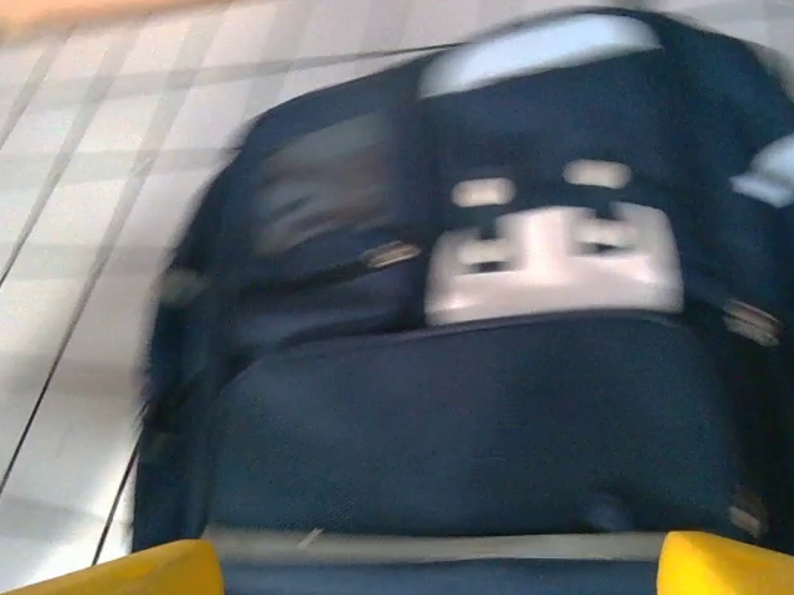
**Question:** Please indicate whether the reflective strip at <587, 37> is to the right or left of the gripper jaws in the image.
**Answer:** right

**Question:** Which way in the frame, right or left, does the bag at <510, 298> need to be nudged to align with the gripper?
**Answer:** left

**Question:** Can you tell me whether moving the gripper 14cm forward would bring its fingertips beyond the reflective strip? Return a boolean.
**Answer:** false

